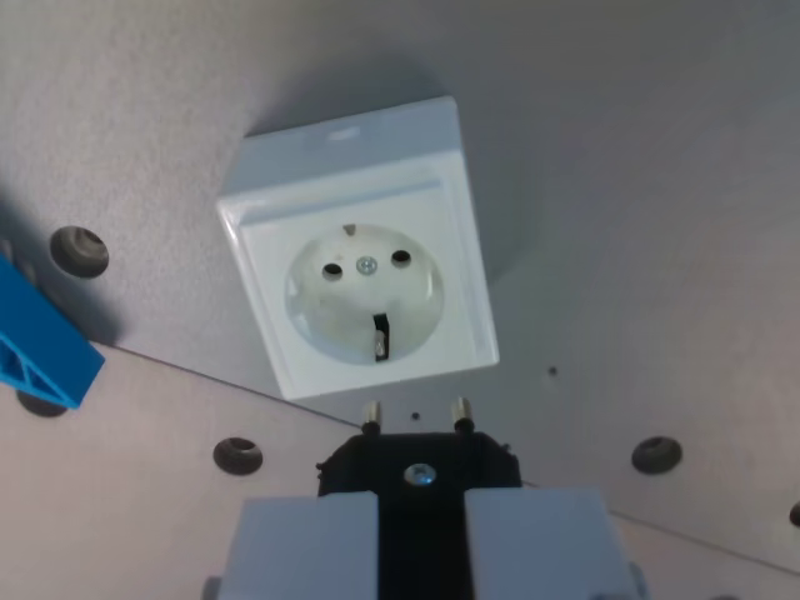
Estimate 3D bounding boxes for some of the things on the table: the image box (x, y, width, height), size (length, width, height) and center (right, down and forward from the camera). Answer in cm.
white power socket: [218, 99, 281, 301], [5.9, 5.8, 5.2], [-0.9, -1.6, 21.1] cm

